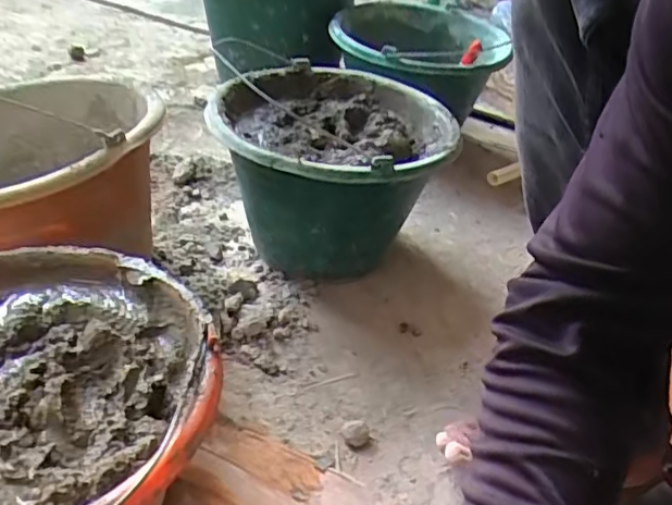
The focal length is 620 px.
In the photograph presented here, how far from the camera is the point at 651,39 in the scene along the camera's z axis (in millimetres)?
267

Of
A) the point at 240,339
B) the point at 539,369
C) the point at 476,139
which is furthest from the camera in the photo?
the point at 476,139

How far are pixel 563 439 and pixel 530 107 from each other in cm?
22.5

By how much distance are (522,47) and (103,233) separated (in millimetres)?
390

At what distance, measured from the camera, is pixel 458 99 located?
86.6 centimetres

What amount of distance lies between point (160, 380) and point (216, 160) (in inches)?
20.63

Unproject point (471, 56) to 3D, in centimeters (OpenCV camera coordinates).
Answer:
(18.9, -27.5, 86.8)

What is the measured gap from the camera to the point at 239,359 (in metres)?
0.613

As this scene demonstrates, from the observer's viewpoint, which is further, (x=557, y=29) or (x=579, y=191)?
(x=557, y=29)

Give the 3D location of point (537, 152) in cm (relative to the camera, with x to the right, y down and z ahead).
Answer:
(14.2, -7.0, 43.7)

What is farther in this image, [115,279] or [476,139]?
[476,139]

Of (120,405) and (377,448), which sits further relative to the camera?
(377,448)

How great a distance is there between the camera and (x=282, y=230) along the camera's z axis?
0.663m

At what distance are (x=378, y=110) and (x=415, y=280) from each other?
0.212 meters

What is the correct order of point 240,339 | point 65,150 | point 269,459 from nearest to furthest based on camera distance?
1. point 269,459
2. point 240,339
3. point 65,150

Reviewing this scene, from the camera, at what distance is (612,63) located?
14.28 inches

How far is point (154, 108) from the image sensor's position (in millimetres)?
568

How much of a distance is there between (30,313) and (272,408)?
226 millimetres

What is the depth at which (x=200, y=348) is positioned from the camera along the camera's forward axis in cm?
40.1

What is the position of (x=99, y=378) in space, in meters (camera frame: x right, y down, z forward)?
(-0.161, 0.086, 0.424)

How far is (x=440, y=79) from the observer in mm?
829

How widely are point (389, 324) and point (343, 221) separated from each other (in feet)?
0.433

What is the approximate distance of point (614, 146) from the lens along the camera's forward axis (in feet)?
0.996
